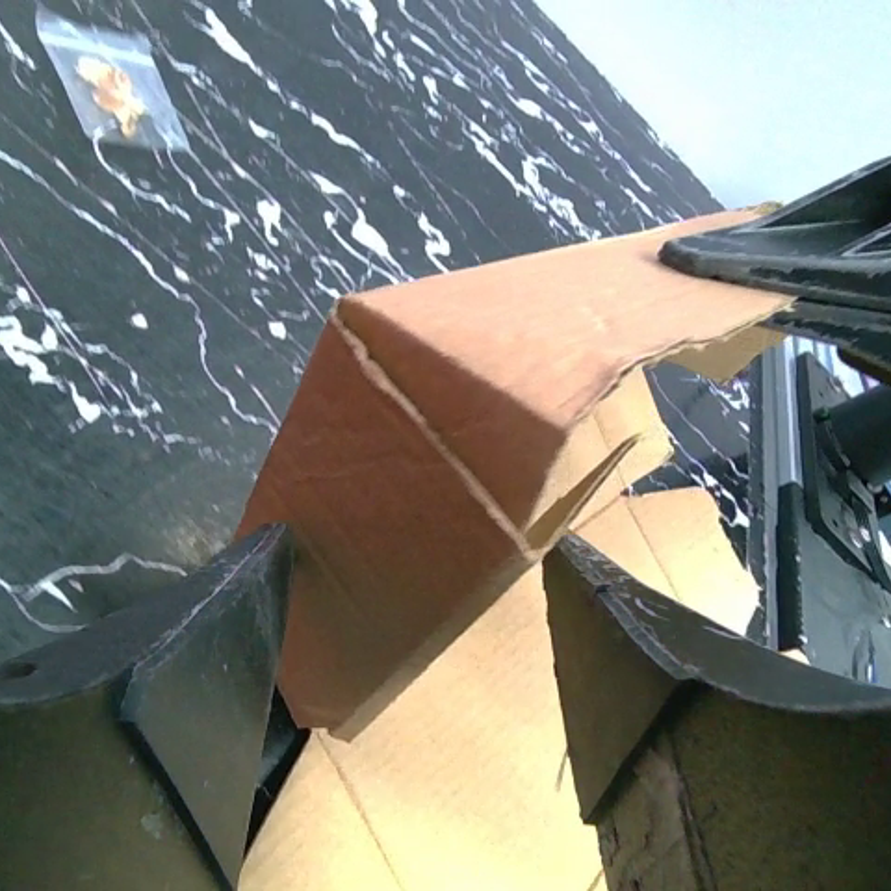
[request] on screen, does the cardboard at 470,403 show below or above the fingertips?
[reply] above
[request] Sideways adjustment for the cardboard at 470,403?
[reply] right 1.0 centimeters
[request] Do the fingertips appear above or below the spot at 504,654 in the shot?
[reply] above
